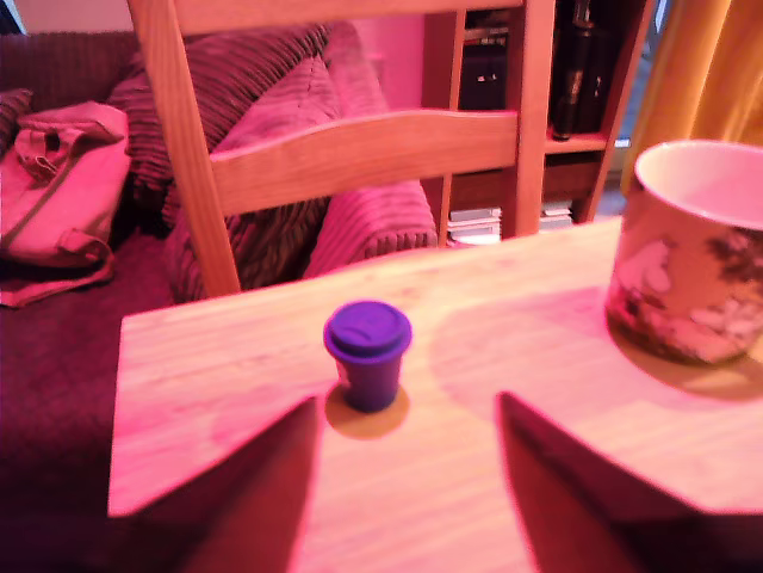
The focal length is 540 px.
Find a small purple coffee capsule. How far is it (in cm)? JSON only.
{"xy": [367, 353], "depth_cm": 20.6}
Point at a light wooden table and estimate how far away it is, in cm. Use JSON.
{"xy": [237, 358], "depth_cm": 26.4}
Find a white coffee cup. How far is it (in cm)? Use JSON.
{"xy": [699, 250], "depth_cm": 21.8}
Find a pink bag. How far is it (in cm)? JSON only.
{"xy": [59, 192], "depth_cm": 85.4}
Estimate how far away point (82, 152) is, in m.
0.88
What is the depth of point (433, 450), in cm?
22.0
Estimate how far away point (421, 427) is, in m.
0.23
